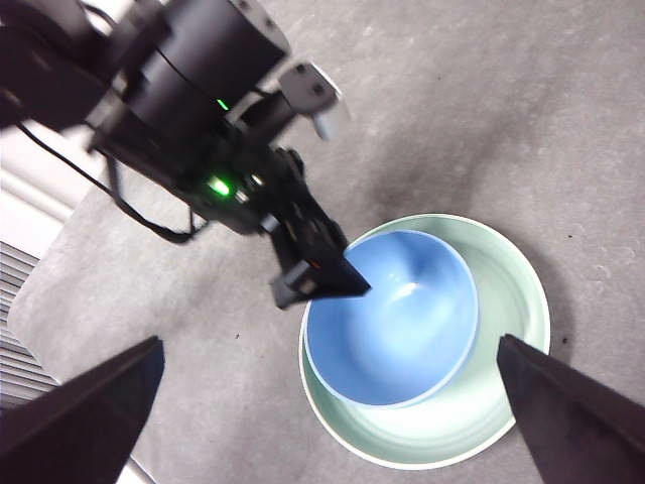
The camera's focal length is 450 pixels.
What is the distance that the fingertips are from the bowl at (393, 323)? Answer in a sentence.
The Euclidean distance from the gripper fingertips to the bowl is 267 mm.
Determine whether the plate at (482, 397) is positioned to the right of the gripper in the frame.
Yes
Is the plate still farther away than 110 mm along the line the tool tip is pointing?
Yes
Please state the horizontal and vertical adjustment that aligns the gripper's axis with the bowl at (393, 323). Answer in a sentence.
To line the gripper up with the bowl at (393, 323) in its own frame, it should move 53 mm to the right and 131 mm down.
